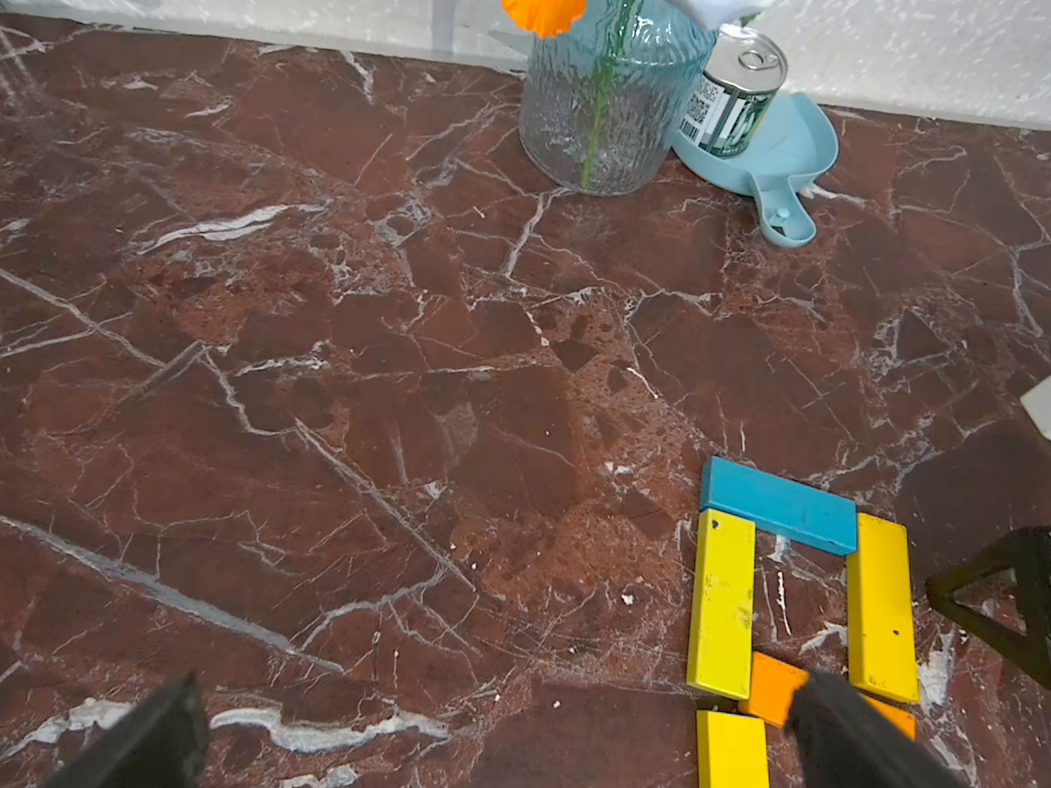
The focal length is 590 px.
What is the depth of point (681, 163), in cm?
49.2
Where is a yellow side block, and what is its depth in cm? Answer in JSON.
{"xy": [880, 585], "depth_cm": 33.6}
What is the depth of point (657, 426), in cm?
37.9
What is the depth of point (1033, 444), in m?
0.411
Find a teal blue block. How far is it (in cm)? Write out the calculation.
Pixel: (798, 512)
Opposite edges: (702, 482), (857, 531)
Size in pixels = sqrt((857 - 702)**2 + (531 - 482)**2) = 163 px
Real size ~ 9.5 cm
Depth = focal length * real size / size in pixels = 590 * 9.5 / 163 = 34.4 cm
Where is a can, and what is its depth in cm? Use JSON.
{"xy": [745, 71], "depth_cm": 45.2}
